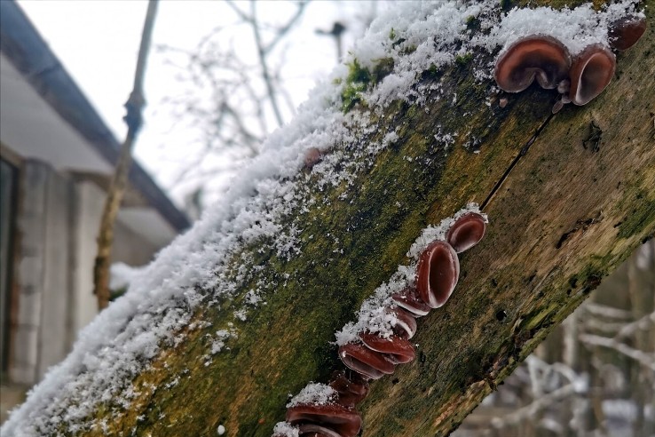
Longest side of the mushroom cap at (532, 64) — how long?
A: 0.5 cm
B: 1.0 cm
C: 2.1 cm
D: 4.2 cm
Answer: D
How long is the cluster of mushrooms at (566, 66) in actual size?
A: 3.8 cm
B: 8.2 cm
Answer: B
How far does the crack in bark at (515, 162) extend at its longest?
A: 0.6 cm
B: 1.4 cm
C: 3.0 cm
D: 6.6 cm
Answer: D
